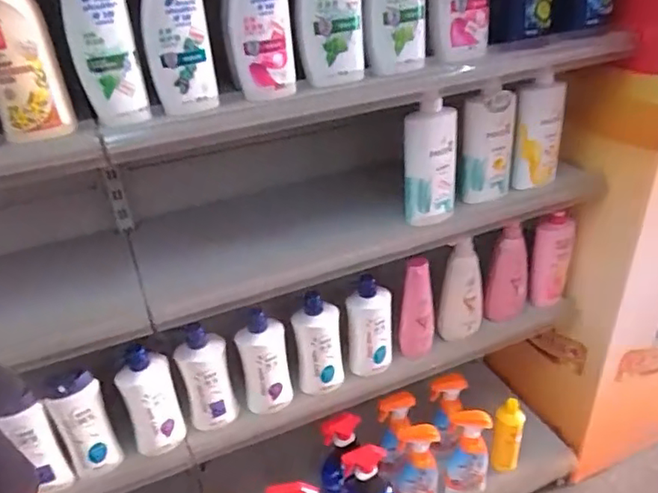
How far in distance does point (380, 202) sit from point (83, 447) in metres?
0.70

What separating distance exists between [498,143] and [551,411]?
36.14 inches

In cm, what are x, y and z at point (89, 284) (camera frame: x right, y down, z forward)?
(-38.3, 6.0, 90.4)

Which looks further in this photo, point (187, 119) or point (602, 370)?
point (602, 370)

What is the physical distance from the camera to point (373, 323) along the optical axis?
1123 mm

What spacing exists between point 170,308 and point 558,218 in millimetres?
861

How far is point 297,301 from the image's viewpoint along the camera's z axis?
1065mm

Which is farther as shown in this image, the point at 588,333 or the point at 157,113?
the point at 588,333

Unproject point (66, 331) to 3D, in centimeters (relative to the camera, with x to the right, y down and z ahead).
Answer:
(-40.5, 13.1, 87.2)

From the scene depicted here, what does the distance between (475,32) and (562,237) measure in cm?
56.3

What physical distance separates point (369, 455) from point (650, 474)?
93.5 centimetres

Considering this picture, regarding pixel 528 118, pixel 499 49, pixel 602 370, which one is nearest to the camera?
pixel 499 49

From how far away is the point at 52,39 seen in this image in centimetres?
67.4

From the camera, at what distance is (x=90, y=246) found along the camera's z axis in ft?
3.31

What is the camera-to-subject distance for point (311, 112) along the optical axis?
0.82 m

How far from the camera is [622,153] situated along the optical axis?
3.929ft

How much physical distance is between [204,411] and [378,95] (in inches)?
25.22

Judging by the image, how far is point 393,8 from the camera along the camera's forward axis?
85.6 centimetres

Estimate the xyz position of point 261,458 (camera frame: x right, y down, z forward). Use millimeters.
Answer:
(-179, 559, 1492)

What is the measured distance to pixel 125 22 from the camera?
0.68m

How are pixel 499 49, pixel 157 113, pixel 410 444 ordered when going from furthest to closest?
1. pixel 410 444
2. pixel 499 49
3. pixel 157 113

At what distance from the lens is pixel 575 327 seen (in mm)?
1459

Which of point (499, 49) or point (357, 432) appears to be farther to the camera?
point (357, 432)
